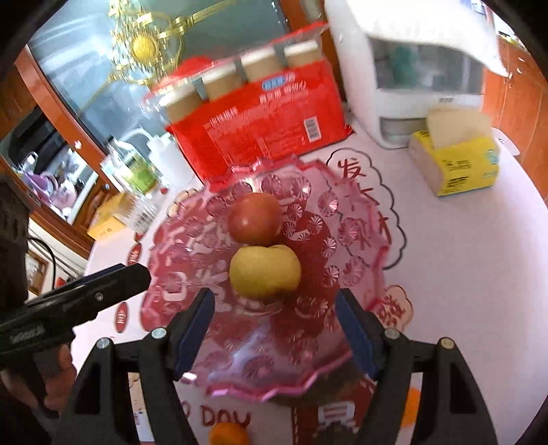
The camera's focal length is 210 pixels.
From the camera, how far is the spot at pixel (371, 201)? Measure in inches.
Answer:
7.0 in
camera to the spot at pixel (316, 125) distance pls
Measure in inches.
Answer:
11.9 in
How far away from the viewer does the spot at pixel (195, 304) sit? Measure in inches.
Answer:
3.8 in
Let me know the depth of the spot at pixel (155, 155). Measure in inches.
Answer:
14.2 in
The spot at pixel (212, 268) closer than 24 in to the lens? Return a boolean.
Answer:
true
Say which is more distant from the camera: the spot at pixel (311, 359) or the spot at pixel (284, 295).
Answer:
the spot at pixel (284, 295)
